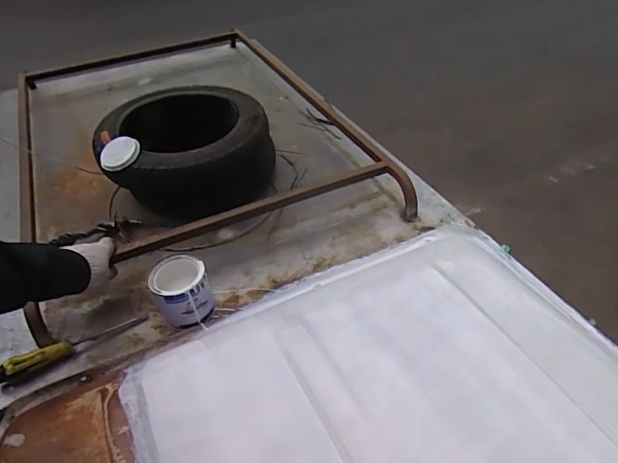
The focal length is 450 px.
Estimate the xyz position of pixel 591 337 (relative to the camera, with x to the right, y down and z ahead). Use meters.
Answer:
(0.416, 0.156, 0.660)

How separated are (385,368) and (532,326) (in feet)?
0.777

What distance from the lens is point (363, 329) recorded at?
2.082 ft

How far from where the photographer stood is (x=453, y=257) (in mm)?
770

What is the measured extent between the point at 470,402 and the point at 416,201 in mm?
449

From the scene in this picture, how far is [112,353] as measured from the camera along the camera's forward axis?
2.285ft

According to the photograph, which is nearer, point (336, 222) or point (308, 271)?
point (308, 271)

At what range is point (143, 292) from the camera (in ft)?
2.612

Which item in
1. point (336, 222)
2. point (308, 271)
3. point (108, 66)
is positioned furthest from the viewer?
point (108, 66)

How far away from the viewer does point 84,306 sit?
773 mm

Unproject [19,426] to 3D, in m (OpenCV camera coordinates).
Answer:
(-0.375, 0.253, 0.580)

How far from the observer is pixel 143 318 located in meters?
0.749

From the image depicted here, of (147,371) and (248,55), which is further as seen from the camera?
(248,55)

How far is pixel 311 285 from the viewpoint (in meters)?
0.774

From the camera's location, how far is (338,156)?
3.684 feet

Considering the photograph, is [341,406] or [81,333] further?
[81,333]

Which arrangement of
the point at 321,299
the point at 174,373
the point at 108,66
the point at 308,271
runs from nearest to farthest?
the point at 174,373
the point at 321,299
the point at 308,271
the point at 108,66

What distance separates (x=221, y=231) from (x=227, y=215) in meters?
0.080

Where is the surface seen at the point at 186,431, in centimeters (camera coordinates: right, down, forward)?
(-15.1, 24.7, 55.2)

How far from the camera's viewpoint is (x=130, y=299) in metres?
0.784

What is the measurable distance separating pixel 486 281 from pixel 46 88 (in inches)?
53.94

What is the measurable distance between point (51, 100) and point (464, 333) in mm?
1324

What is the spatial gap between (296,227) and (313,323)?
306 mm
